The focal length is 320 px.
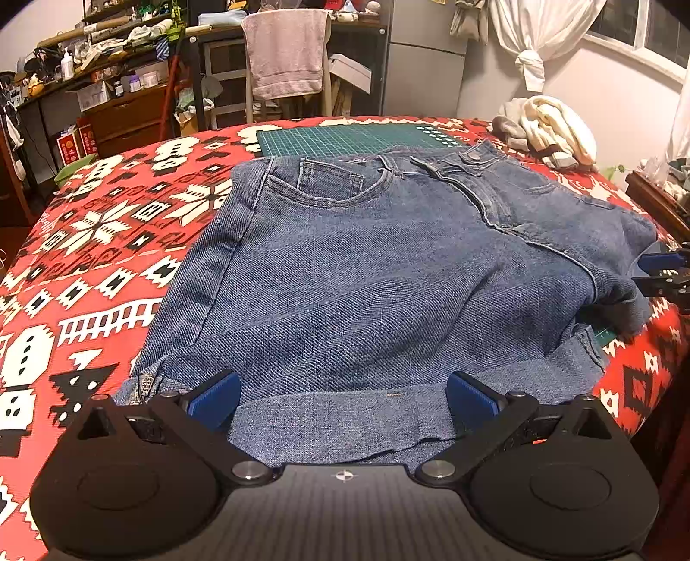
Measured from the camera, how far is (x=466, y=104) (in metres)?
1.636

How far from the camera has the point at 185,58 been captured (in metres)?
1.073

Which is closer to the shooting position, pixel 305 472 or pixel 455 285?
pixel 305 472

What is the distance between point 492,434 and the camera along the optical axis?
0.073 metres

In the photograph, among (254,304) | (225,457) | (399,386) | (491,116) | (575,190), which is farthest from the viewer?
(491,116)

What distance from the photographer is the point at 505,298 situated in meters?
0.171

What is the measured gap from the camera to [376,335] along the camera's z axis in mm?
161

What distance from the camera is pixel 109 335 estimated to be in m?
0.169

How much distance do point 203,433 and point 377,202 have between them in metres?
0.225

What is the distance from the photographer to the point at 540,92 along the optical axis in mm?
1120

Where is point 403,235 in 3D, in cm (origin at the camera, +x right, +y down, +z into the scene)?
(4.1, -4.8, 22.8)

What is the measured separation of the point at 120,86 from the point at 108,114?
0.161 m

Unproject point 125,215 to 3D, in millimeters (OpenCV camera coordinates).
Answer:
(-227, -89, 266)

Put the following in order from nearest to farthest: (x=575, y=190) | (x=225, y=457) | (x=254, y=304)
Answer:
1. (x=225, y=457)
2. (x=254, y=304)
3. (x=575, y=190)

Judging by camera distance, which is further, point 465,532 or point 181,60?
point 181,60

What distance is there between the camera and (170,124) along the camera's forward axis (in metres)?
1.305

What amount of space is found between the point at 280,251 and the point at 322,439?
5.14 inches

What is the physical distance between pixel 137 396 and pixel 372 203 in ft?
0.710

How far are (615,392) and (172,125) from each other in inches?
74.27

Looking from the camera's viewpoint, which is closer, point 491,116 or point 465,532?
point 465,532

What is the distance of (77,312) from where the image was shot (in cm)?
17.9

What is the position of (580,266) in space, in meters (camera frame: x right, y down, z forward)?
(0.147, -0.022, 0.163)

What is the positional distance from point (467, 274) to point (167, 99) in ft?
5.585
